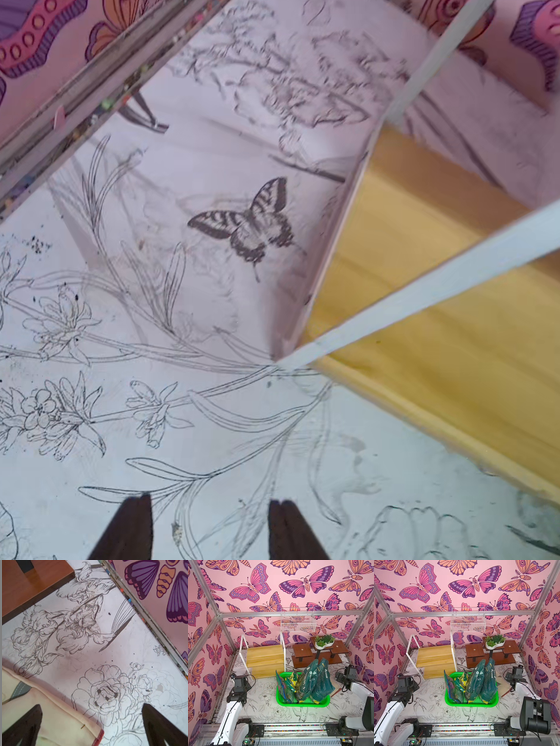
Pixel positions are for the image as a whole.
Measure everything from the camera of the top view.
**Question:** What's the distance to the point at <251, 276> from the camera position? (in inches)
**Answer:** 11.4in

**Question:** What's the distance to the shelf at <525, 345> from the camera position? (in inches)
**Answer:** 11.7in

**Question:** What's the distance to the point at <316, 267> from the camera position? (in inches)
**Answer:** 12.2in

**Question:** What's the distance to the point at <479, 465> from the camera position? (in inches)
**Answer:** 11.6in

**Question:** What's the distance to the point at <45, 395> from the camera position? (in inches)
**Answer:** 8.6in

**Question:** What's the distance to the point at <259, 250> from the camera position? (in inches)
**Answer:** 11.8in

